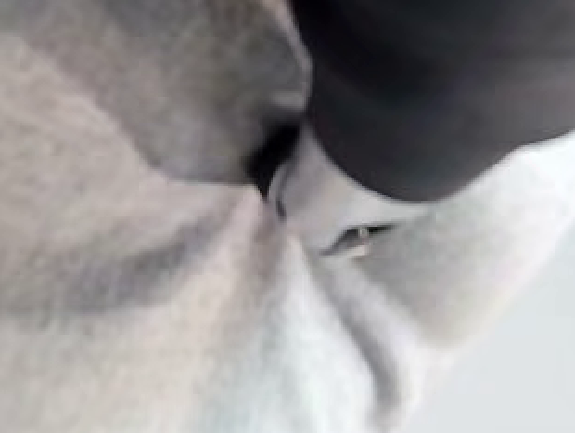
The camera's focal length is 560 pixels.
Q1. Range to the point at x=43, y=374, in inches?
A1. 3.3 in.

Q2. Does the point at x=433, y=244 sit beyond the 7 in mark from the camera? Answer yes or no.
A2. No.

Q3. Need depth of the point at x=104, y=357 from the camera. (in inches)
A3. 3.5 in.

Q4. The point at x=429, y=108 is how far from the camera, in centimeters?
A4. 6.2 cm.

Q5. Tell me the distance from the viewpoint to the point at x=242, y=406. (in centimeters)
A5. 10.1 cm.

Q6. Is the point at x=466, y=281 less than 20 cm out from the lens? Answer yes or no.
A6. Yes.

